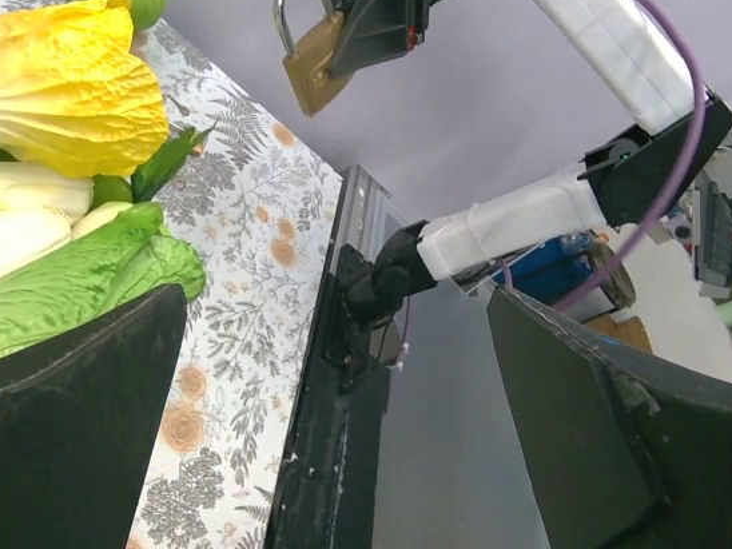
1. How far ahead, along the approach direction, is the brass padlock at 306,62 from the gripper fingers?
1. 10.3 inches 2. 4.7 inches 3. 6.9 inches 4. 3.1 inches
1
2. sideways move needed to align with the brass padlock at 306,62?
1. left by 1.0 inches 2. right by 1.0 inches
1
